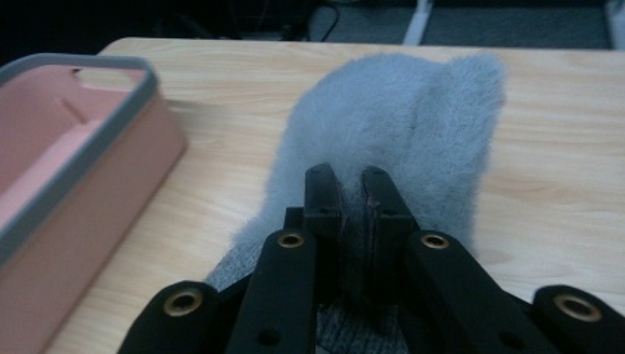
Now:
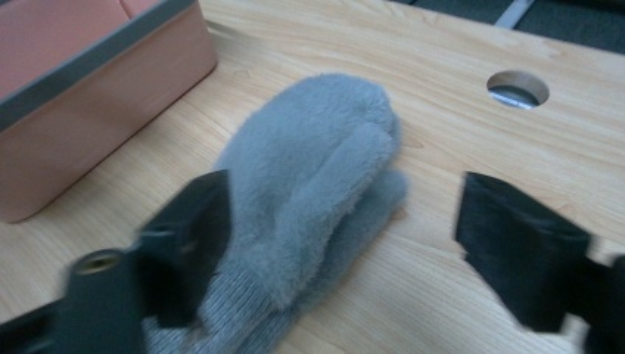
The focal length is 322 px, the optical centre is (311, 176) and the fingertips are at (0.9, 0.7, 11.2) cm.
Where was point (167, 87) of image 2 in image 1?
[145, 180]
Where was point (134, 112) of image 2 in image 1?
[119, 216]
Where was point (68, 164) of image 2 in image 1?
[54, 303]
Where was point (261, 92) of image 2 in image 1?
[244, 158]
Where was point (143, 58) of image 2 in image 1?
[118, 159]
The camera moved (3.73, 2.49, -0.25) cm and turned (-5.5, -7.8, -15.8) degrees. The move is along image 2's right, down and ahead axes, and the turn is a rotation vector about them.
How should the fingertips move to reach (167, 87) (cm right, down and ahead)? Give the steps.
Match in image 1: (145, 180)
Lens distortion: small
With the camera's turn undone = (145, 180) rotated by (5.5, 7.8, 15.8) degrees = (204, 113)
Disparity in x = 204 - 167 = 37 px
Pixels from centre = 204 - 311 = -107 px
Depth = (focal length · move right - pixels from centre · move ahead) / disparity = (322 · 3.73 - (-107) · (-0.25)) / 37 = (1201.06 - 26.75) / 37 = 1174.31 / 37 = 31.7 cm
Right of the camera ≈ -14.3 cm
Down from the camera ≈ -8.8 cm
From the fingertips = (right, down, depth) - fingertips = (-14.3, -8.8, 31.7) - (0.9, 0.7, 11.2) = (-15.2, -9.5, 20.5) cm
Would closing now pinch that exact spot? no
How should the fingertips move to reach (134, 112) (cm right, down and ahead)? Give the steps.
Match in image 1: (119, 216)
Lens distortion: small
With the camera's turn undone = (119, 216) rotated by (5.5, 7.8, 15.8) degrees = (175, 139)
Disparity in x = 175 - 134 = 41 px
Pixels from centre = 175 - 311 = -136 px
Depth = (focal length · move right - pixels from centre · move ahead) / disparity = (322 · 3.73 - (-136) · (-0.25)) / 41 = (1201.06 - 34) / 41 = 1167.06 / 41 = 28.5 cm
Right of the camera = (x - centre x) · depth / focal length = (134 - 311) · 28.5 / 322 = -15.7 cm
Down from the camera = (y - centre y) · depth / focal length = (112 - 176) · 28.5 / 322 = -5.7 cm
From the fingertips = (right, down, depth) - fingertips = (-15.7, -5.7, 28.5) - (0.9, 0.7, 11.2) = (-16.6, -6.4, 17.3) cm
Would closing now pinch that exact spot? no
